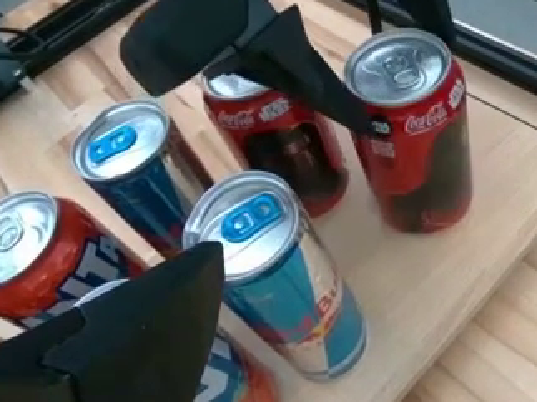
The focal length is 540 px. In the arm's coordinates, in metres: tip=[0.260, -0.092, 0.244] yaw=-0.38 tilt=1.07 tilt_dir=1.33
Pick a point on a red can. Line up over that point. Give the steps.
Red can: pixel (408, 128)
Going straight down, the gripper lands: below the image
Offset right in the image: about -0.007 m
Offset up in the image: about 0.130 m
Image right, in the arm's axes = (cos(yaw), sin(yaw)) = (cos(-0.38), sin(-0.38)) = (0.929, -0.371)
Image up, in the arm's axes = (-sin(yaw), cos(yaw)) = (0.371, 0.929)
Move = offset right * image right + offset up * image up = -0.007 * (0.929, -0.371) + 0.130 * (0.371, 0.929) = (0.042, 0.123) m
New position = tip + move = (0.260, -0.092) + (0.042, 0.123) = (0.302, 0.031) m
Distance to move = sqrt(0.042^2 + 0.123^2) = 0.130 m
Lined up already (within 0.02 m)? 0.130 >= 0.02, so no
